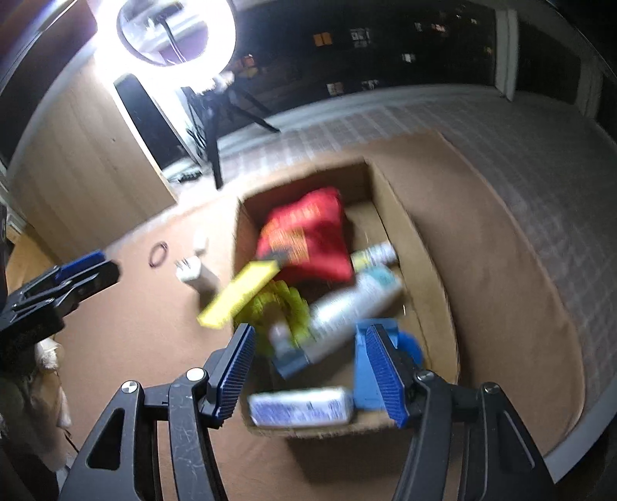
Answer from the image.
Question: Find the distance between the yellow-green shuttlecock seen at 282,305 and the camera. [mm] Just the number.
Answer: 196

Question: Which has the lower depth value, the yellow card seen at 239,293 or the spot at pixel 162,412?
Answer: spot at pixel 162,412

Question: In this picture, how far from the camera is the white tube seen at 347,308, in mm? Just the number.
Answer: 210

Question: Where along the depth axis is the spot at pixel 354,260, counting from the camera, in mm? Just the number.
Answer: 252

